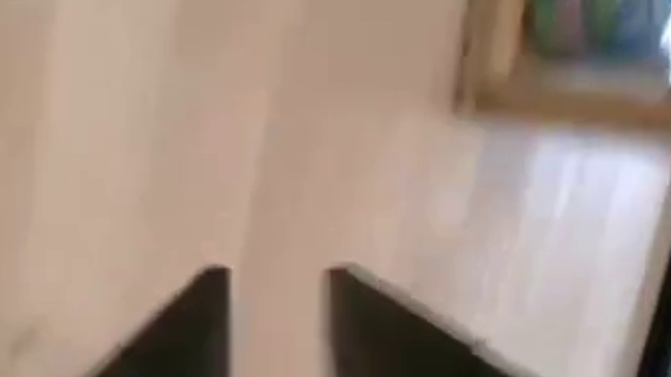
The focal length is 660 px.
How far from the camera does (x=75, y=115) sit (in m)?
0.224

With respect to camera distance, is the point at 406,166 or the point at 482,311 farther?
the point at 482,311

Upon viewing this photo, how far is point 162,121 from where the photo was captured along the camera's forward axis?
0.808 feet

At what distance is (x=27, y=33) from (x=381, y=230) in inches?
7.56

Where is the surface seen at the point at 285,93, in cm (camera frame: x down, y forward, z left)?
(-4.0, 28.0, 2.2)

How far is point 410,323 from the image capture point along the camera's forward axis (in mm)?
85

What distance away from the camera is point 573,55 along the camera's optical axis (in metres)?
0.355

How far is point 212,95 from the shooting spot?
0.258 meters

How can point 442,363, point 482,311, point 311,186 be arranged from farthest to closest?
point 482,311 > point 311,186 > point 442,363

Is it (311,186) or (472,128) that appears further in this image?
(472,128)

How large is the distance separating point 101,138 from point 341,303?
0.531ft

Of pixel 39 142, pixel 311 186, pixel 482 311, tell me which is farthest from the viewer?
pixel 482 311

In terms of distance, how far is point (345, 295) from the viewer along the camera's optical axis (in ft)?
0.329

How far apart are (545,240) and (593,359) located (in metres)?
0.120

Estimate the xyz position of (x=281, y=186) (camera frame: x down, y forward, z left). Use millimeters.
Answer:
(-1, 289, 25)

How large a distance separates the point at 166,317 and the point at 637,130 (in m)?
0.253

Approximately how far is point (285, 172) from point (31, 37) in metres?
0.121

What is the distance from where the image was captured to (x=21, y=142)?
21.3 centimetres

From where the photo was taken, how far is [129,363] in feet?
0.222

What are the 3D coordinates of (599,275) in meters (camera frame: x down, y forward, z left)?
(0.057, 0.469, -0.171)

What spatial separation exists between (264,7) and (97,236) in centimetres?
11.4

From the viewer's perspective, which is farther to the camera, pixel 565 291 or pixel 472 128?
pixel 565 291

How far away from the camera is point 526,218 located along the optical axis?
0.407 m
